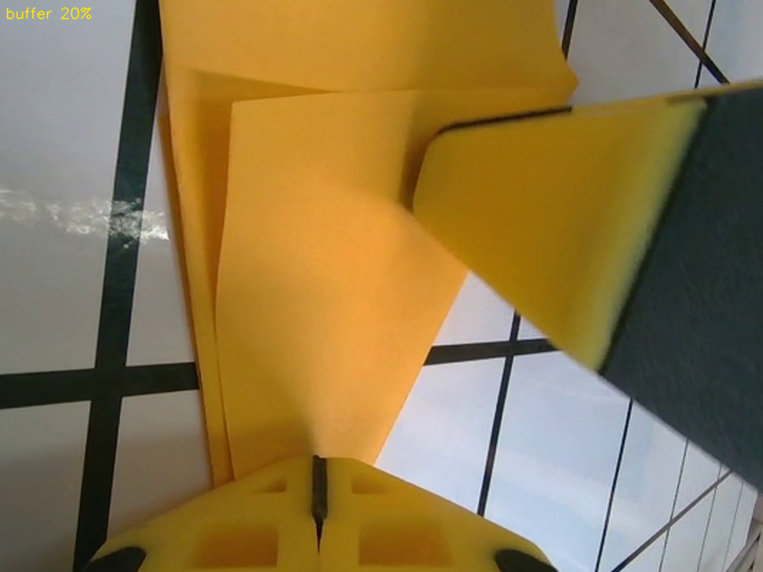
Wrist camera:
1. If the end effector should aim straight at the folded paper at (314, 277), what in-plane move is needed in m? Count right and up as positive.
-0.001, +0.034
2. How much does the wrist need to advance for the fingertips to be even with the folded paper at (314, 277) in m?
0.010
